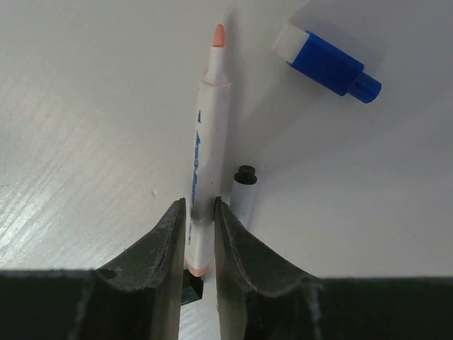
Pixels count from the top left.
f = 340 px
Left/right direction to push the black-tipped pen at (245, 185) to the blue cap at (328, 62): right.
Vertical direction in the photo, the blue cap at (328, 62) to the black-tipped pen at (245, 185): down.
